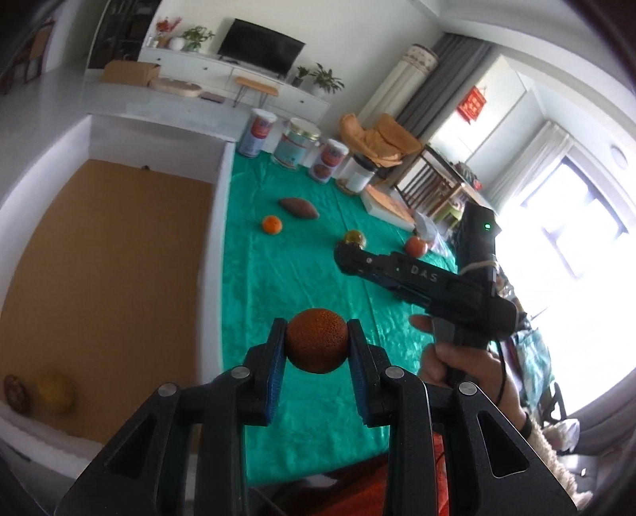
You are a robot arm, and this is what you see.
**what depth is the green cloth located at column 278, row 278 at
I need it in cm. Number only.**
38.4

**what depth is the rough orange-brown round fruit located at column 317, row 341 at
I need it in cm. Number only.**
10.4

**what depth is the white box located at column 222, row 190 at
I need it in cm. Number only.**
29.3

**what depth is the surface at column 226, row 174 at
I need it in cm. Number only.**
31.8

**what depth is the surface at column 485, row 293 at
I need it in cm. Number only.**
16.7

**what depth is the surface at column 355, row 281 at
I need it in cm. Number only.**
48.1

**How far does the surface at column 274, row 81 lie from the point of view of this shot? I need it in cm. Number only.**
212.5

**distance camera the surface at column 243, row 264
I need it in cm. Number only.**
36.5

